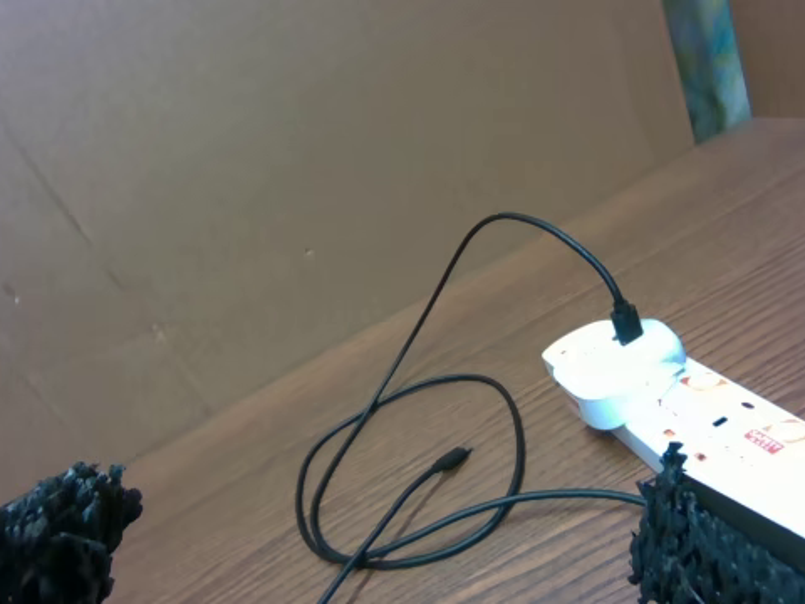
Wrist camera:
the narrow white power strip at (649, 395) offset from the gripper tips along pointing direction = 181 millimetres
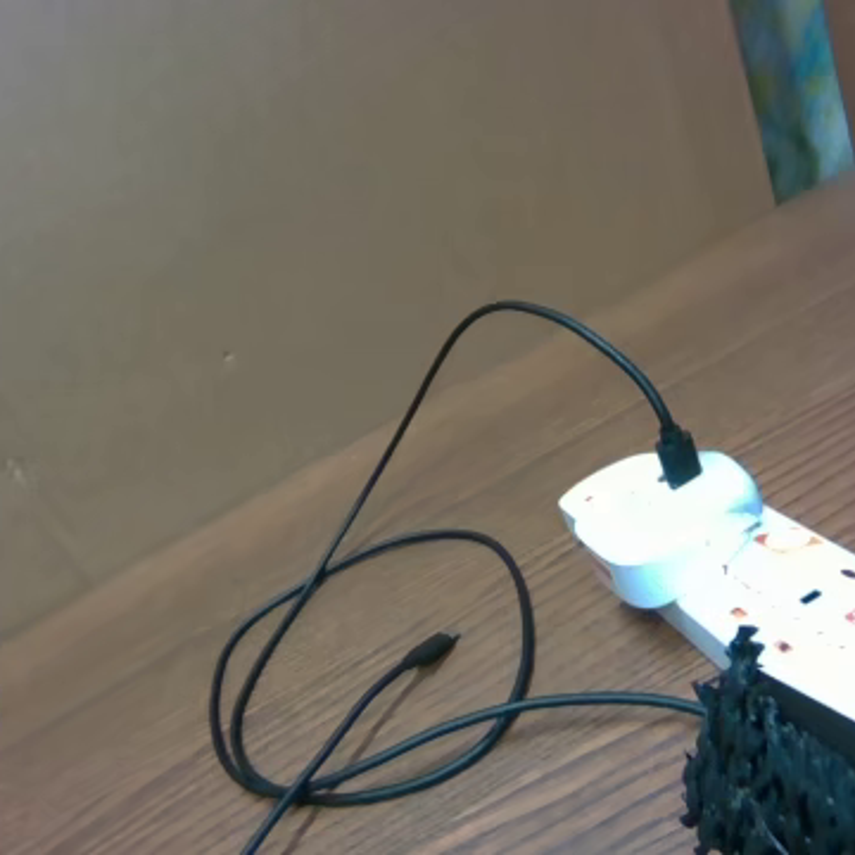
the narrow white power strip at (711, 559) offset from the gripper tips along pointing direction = 181 millimetres
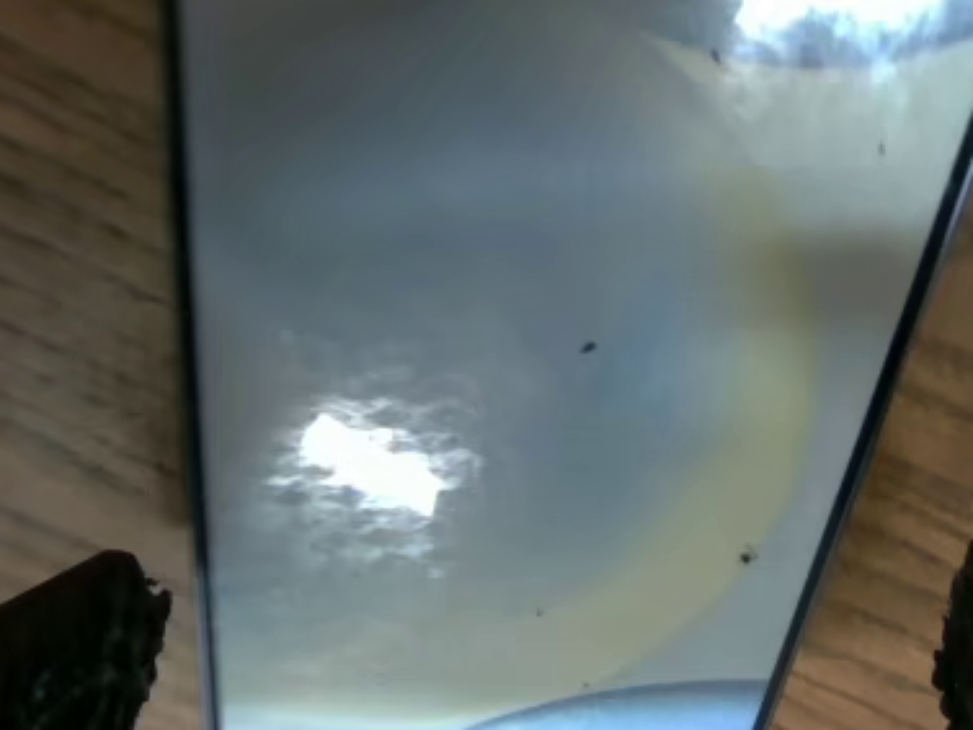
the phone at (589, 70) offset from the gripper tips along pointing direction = 16 millimetres
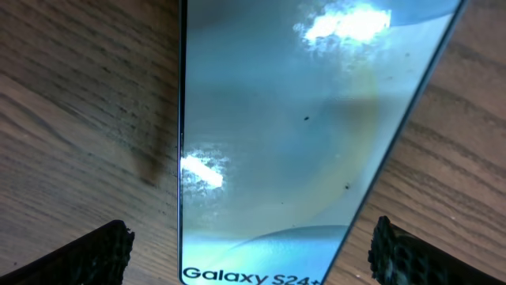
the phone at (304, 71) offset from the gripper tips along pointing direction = 11 millimetres
